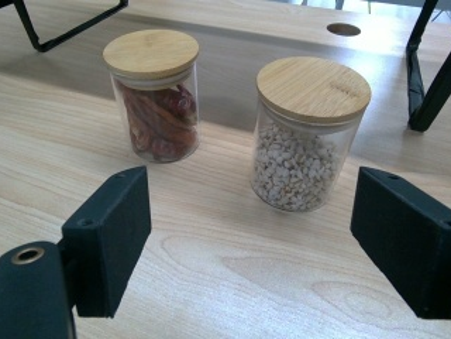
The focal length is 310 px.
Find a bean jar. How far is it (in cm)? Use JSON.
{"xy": [307, 133], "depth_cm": 17.2}
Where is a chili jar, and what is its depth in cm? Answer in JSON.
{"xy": [157, 96], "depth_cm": 21.3}
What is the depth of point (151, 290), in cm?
17.8
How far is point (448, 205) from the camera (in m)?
0.224
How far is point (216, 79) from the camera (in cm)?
35.5
